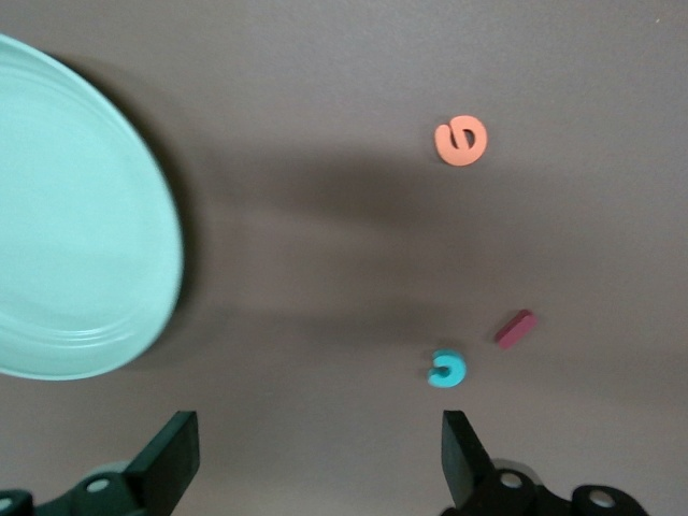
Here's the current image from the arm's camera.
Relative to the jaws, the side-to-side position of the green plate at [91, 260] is one hundred forty-seven millimetres left.
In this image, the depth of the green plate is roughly two hundred fifty-four millimetres.
